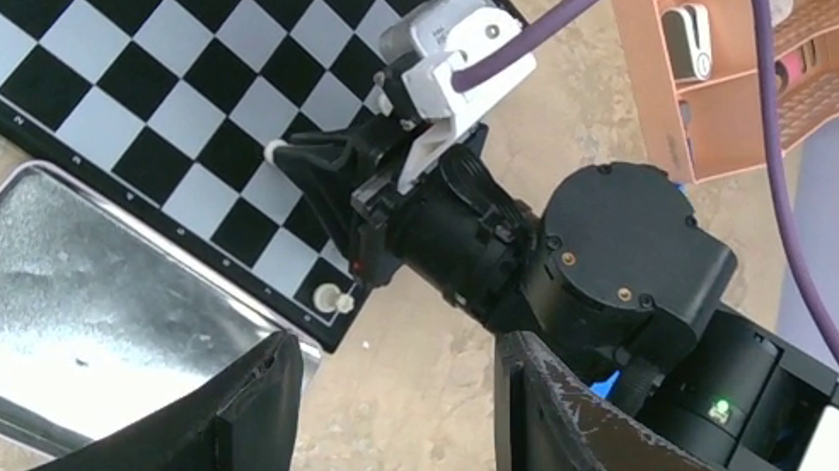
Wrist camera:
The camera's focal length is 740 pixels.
Operator: By how much, and which way, is the checkered black-and-white board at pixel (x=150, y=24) off to the side of the gripper (m)? A rough figure will do.
Robot: 0.15 to the left
Operator: How far past the fingertips, in the pointing direction, is the checkered black-and-white board (m)? A rough figure will do. Number only.
Robot: 0.26
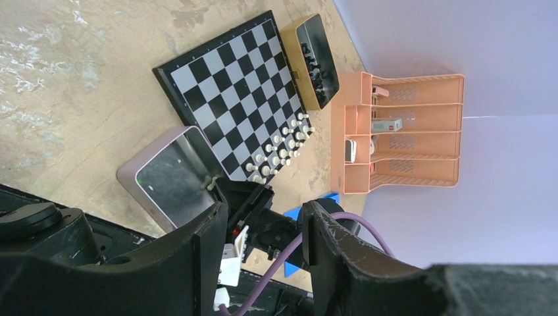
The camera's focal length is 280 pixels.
Operator: By how much, and which way, is the checkered black-and-white board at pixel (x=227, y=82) off to the side of the gripper (m)? A rough figure will do.
Robot: 0.09 to the left
Operator: How far past the fingertips, in the pointing direction, is the checkered black-and-white board (m)? A rough figure will do. Number only.
Robot: 0.34
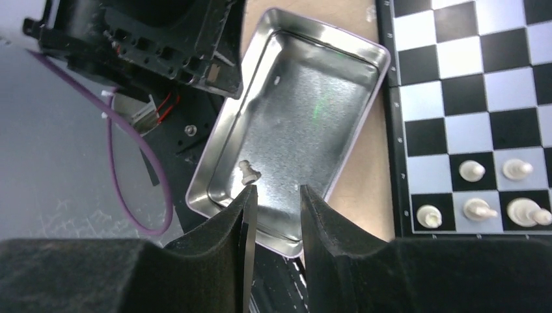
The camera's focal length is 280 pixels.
Operator: By how much, and which way, is the white pawn at pixel (x=516, y=169) off to the side of the gripper (m)? A rough figure will do.
Robot: 0.18 to the right
Operator: How far past the fingertips, in the pointing direction, is the white pawn at pixel (x=516, y=169) (m)? A rough figure will do. Number only.
Robot: 0.04
